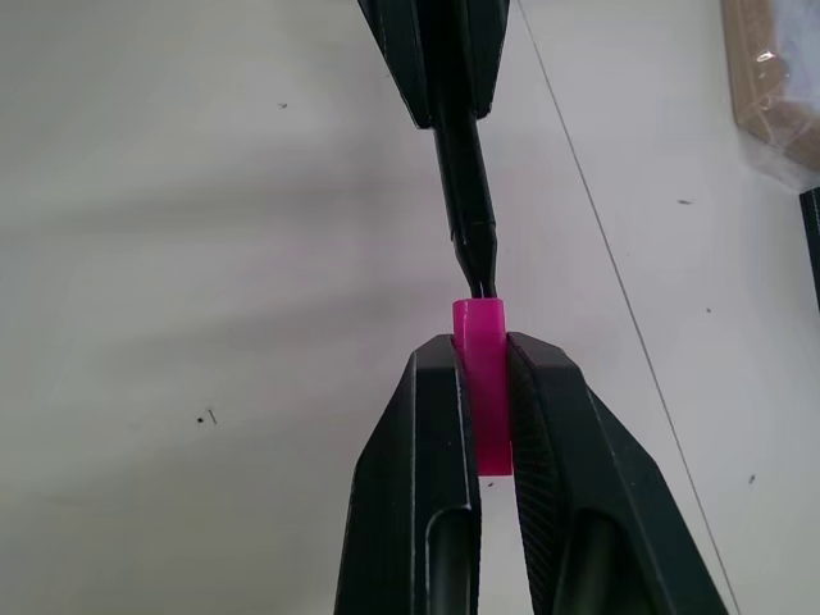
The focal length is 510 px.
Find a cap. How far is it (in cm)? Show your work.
Location: (482, 383)
Edge pixels: (478, 299), (487, 476)
Apparent size = √((487 - 478)² + (476 - 299)²) = 177 px
Actual size ≈ 3.2 cm
Depth = focal length × actual size / apparent size = 510 × 3.2 / 177 = 9.2 cm
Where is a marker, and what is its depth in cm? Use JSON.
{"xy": [463, 192], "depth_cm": 10.8}
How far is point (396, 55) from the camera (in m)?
0.104
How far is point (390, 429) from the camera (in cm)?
6.9
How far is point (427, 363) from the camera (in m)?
0.080
